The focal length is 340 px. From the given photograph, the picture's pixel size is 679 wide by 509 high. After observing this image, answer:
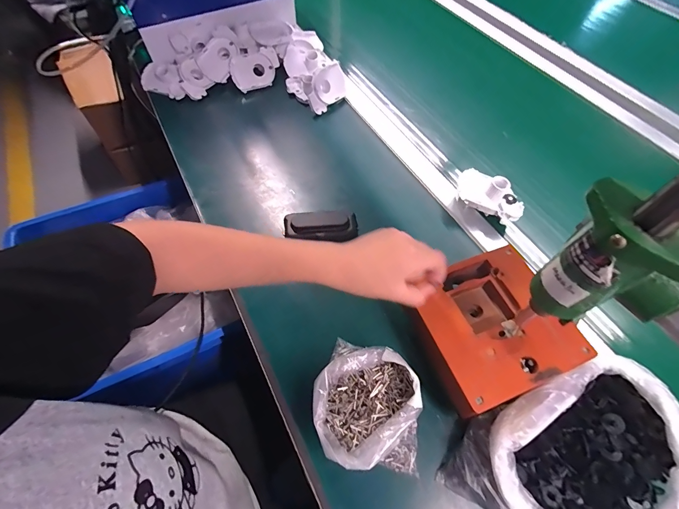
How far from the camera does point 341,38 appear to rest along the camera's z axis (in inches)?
55.06

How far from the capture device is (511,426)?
0.326 meters

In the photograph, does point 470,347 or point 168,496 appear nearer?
point 168,496

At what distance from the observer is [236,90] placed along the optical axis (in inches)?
26.73

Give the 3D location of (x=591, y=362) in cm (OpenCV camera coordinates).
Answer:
(26.8, 11.5, 36.0)

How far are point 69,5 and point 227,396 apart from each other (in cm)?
170.8

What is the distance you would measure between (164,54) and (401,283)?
67.3cm

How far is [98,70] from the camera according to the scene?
0.967m

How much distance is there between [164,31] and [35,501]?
738mm

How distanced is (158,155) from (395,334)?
134.0cm

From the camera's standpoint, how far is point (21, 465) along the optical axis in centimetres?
18.6

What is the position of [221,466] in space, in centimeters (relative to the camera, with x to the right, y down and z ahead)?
(-13.9, 24.9, 39.6)

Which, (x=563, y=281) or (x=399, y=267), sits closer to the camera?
(x=563, y=281)

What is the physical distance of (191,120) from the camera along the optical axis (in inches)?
26.11

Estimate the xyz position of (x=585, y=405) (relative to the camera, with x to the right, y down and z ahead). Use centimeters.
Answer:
(26.1, 16.1, 36.0)

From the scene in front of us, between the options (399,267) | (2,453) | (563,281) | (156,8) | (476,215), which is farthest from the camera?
(156,8)

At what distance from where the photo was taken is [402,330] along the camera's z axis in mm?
434

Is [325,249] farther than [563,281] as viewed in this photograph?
Yes

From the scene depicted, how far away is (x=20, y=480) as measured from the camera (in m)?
0.181

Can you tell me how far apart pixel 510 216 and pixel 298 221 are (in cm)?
31.0

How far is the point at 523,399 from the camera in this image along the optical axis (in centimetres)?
34.6

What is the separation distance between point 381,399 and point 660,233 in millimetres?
268

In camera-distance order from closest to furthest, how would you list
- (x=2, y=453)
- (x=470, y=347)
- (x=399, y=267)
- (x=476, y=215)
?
1. (x=2, y=453)
2. (x=399, y=267)
3. (x=470, y=347)
4. (x=476, y=215)
